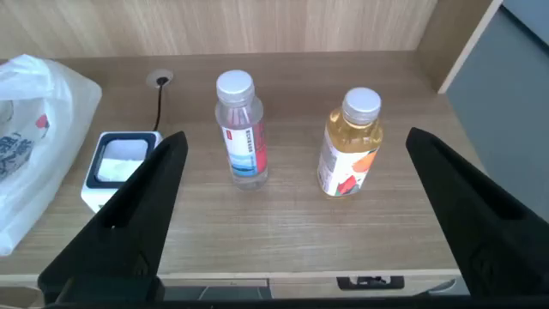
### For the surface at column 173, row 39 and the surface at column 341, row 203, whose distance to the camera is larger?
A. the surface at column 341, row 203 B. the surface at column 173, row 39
B

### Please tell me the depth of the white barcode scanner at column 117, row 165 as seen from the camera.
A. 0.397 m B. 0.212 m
A

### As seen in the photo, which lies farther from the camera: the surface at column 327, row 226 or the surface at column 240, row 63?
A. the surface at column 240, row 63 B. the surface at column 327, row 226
A

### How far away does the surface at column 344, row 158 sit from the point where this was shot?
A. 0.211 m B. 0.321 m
B

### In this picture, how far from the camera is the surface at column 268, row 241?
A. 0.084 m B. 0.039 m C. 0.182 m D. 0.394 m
D

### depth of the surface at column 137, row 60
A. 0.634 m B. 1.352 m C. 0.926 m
A

